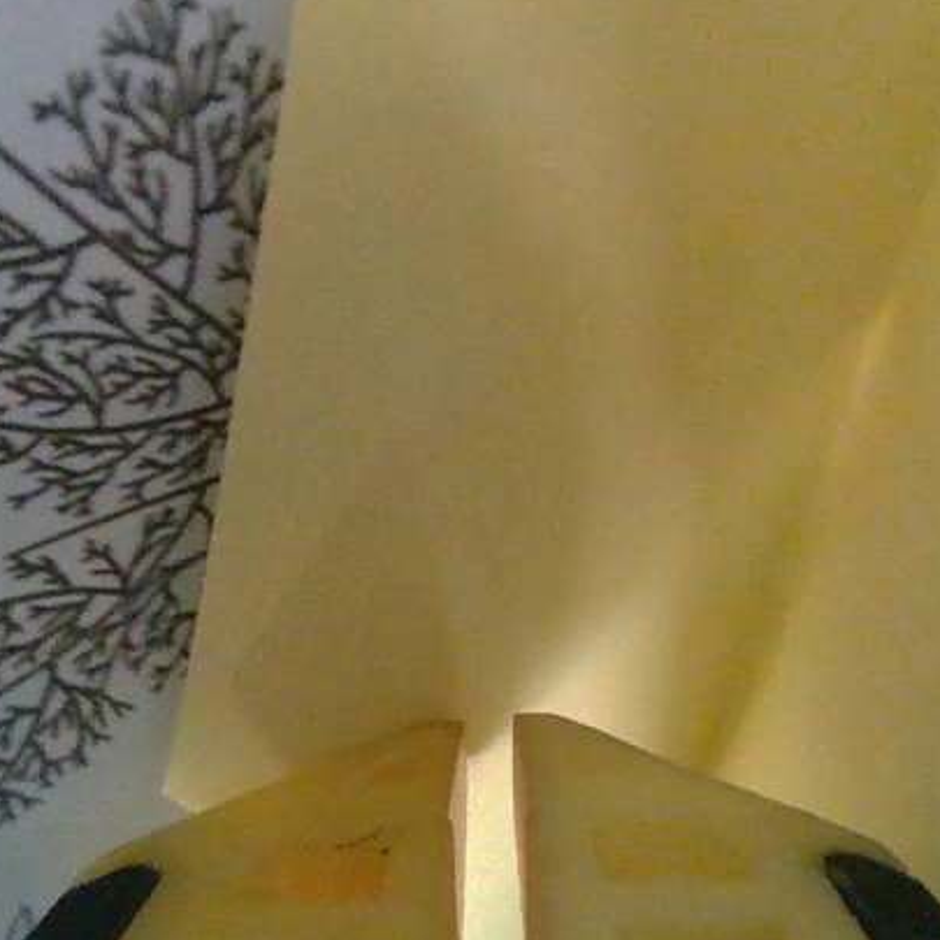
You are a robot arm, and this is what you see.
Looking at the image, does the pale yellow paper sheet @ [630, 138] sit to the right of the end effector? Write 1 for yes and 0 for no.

1

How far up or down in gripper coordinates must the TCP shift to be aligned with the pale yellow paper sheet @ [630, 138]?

Up by 60 millimetres.

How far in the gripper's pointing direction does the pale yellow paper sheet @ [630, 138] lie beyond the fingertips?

~13 millimetres.

